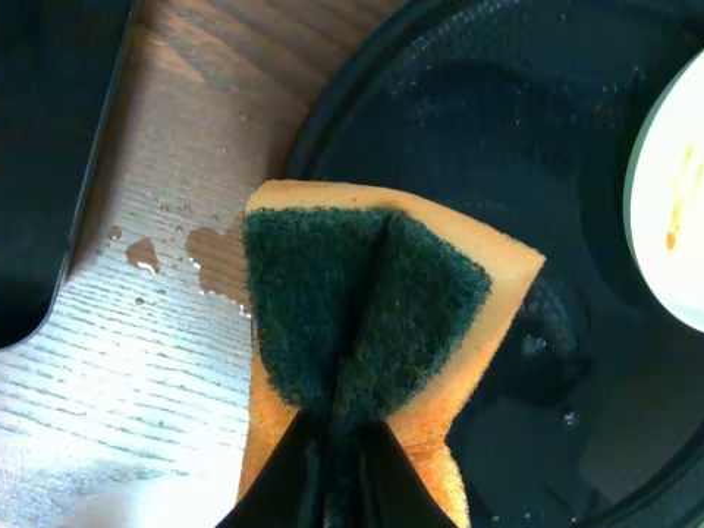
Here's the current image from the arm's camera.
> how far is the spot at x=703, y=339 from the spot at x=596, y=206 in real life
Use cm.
12.6 cm
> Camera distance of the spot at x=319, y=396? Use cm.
8.9 cm
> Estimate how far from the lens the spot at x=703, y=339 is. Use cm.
30.9 cm
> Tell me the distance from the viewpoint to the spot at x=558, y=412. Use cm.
29.2 cm
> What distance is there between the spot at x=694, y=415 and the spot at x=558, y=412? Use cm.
10.7 cm
